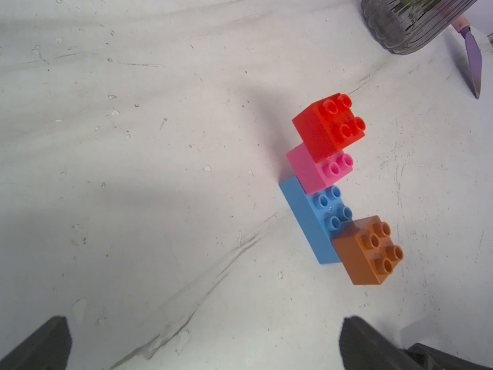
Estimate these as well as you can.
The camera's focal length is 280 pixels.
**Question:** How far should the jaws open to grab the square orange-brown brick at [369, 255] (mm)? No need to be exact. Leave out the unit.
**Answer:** 36

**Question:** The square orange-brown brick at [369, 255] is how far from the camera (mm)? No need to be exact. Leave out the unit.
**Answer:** 175

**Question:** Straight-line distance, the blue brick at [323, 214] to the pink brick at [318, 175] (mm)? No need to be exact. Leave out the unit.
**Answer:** 32

